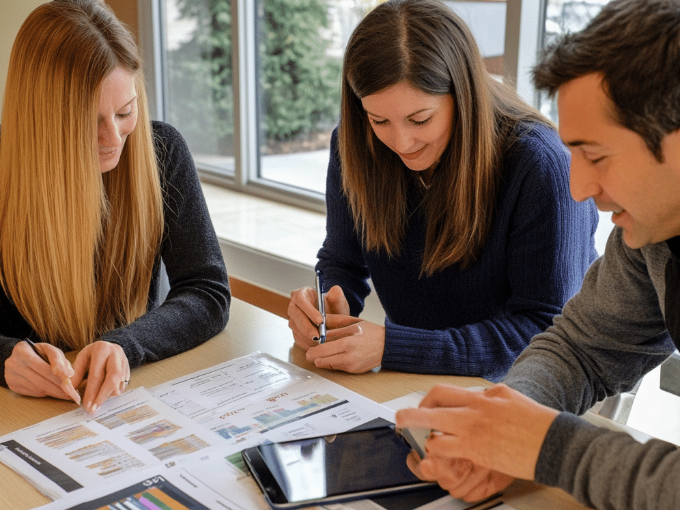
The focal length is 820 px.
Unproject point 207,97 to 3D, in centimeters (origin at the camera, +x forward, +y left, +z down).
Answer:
(344, 56, -66)

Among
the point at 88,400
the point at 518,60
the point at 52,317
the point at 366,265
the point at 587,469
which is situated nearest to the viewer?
the point at 587,469

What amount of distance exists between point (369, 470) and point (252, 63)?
2512mm

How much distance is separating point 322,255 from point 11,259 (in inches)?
24.7

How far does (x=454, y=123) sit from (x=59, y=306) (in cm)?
77

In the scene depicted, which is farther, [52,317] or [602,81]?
[52,317]

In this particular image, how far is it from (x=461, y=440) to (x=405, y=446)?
133mm

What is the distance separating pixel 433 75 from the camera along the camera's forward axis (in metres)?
1.39

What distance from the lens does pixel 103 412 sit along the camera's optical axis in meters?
1.15

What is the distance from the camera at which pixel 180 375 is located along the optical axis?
128 cm

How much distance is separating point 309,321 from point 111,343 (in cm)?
32

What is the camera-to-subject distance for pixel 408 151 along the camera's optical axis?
1.45 m

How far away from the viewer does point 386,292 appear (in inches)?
67.1

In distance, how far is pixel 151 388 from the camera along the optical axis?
1.23 metres

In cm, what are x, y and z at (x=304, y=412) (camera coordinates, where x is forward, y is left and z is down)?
(112, 5, 21)

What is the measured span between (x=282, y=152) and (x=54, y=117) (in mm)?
1907

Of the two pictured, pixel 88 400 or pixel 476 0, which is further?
pixel 476 0

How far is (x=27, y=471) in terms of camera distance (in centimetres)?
98

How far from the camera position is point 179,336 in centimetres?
137

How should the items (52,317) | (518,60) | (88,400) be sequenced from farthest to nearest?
(518,60) > (52,317) > (88,400)

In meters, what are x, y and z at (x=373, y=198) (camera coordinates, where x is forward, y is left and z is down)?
(1.61, -0.07, -0.11)

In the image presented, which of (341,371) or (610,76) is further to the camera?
(341,371)

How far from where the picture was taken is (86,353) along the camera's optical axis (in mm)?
1254
